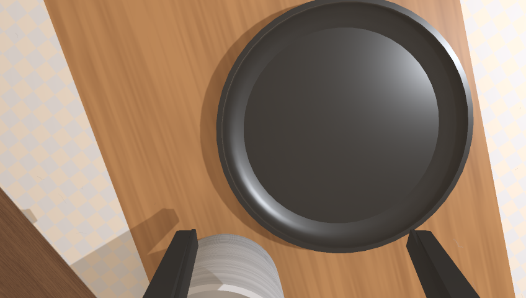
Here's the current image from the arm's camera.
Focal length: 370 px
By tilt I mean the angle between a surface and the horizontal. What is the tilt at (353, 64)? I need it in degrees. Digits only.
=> 0
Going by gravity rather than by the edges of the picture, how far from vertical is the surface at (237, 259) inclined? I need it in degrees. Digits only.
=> 2
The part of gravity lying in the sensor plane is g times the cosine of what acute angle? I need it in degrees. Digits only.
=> 80
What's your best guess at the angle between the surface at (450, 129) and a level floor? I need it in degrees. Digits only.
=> 24
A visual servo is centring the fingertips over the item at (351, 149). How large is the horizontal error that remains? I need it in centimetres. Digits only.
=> 5
